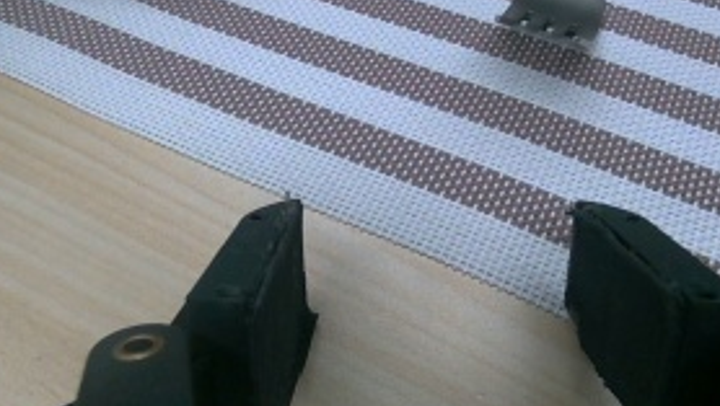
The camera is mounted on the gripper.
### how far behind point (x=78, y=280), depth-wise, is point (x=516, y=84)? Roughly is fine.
About 22 millimetres

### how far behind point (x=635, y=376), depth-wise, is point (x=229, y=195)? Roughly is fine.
About 54 millimetres

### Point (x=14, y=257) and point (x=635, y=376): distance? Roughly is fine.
About 119 millimetres

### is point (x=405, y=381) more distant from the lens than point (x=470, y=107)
Nope

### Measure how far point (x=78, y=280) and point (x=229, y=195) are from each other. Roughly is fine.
About 34 millimetres

